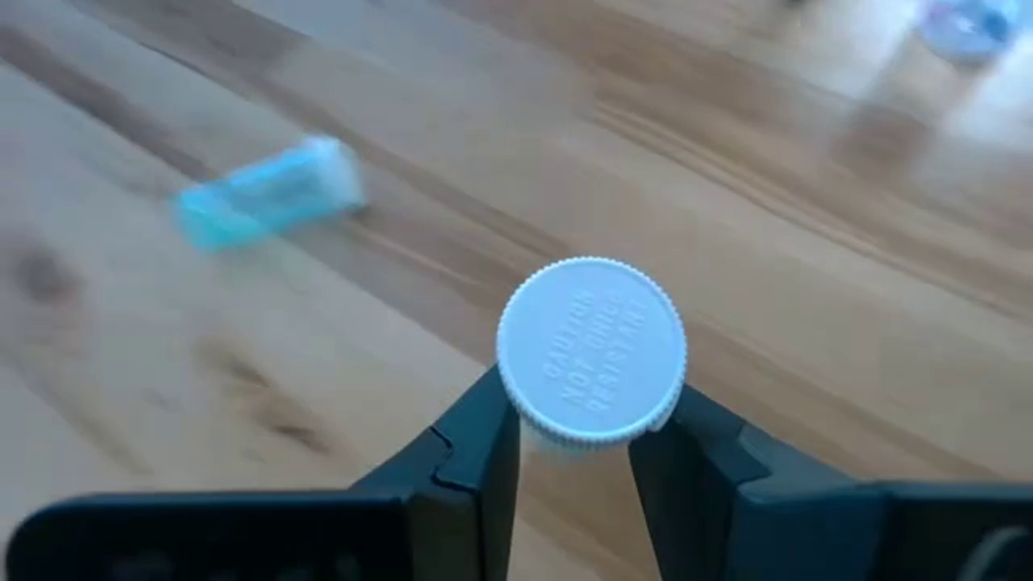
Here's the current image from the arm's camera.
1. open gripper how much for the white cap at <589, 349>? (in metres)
0.026 m
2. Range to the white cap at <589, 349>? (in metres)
0.071 m
